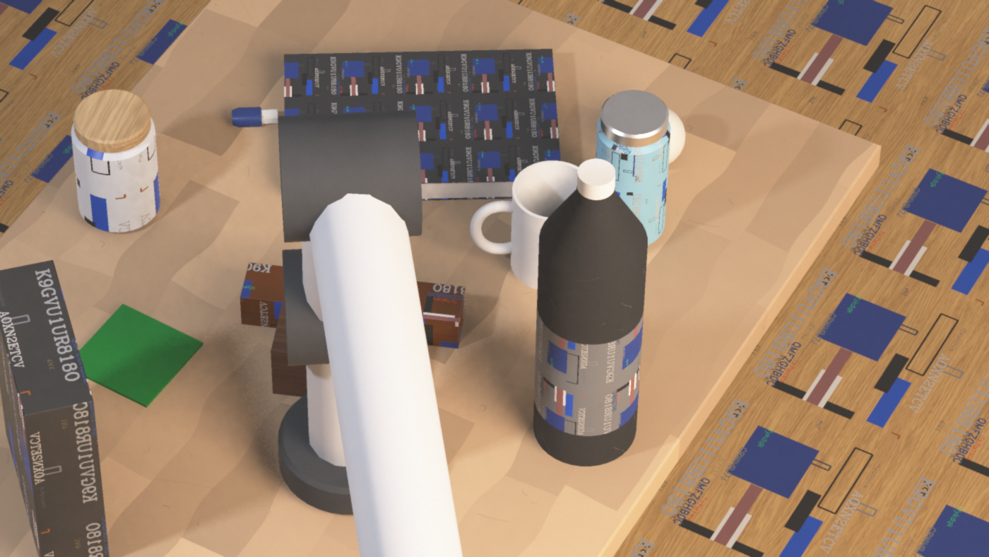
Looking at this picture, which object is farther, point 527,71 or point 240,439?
point 527,71

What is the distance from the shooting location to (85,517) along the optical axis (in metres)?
3.058

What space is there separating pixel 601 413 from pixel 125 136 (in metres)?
0.493

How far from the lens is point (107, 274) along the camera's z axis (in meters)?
3.324

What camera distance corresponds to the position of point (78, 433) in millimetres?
2981

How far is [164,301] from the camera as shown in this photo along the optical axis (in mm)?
3303

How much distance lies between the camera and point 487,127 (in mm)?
3421

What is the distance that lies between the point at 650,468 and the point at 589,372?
0.133m

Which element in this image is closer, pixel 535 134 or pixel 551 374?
pixel 551 374

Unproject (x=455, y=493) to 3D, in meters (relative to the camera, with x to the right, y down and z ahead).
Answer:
(-0.033, 0.180, 3.161)

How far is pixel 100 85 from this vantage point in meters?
4.676

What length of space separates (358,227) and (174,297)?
587 mm

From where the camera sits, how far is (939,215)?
4.543 m

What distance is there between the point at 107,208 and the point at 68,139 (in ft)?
4.264

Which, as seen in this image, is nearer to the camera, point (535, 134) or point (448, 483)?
point (448, 483)

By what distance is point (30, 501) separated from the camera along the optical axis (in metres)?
3.075

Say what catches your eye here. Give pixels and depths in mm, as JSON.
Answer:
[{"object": "book", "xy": [454, 104], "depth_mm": 3440}, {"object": "tile", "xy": [136, 355], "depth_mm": 3257}]

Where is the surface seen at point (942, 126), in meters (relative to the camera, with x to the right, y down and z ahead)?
(0.552, -0.187, 4.645)
